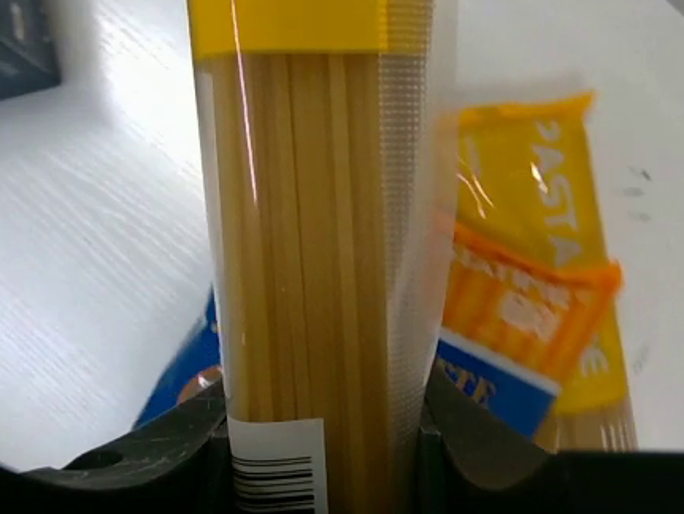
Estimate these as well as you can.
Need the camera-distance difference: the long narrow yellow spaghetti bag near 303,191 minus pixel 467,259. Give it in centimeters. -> About -20.0 cm.
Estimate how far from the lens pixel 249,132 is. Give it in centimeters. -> About 7.2 cm.
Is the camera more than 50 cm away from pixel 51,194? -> No.
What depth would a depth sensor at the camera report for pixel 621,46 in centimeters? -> About 32.2 cm.
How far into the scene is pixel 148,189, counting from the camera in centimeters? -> About 32.5 cm.
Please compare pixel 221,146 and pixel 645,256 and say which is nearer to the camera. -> Pixel 221,146.
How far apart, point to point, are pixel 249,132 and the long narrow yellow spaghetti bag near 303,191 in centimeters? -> About 0.9 cm.
